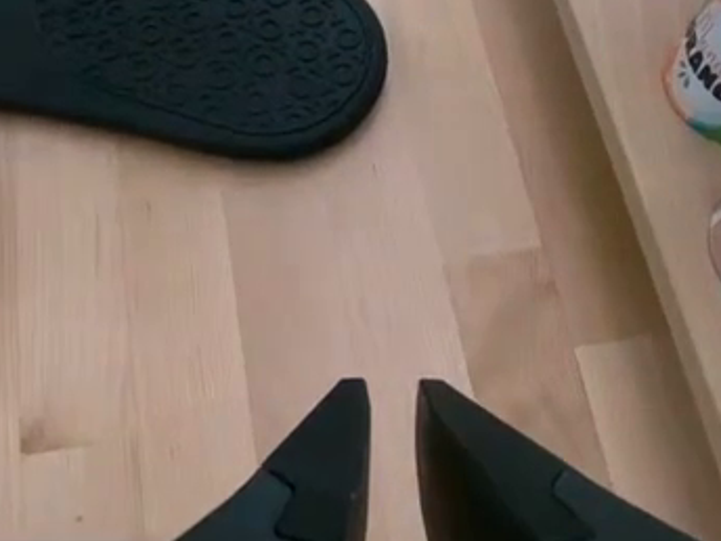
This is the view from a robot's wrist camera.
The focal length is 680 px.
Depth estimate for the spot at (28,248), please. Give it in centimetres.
about 29.7 centimetres
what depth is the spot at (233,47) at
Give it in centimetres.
about 32.9 centimetres
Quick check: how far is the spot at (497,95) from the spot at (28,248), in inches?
about 9.1 inches
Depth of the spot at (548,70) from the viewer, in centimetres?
about 35.2 centimetres
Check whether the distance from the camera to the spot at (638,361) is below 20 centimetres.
no
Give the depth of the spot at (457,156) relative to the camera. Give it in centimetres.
about 32.9 centimetres
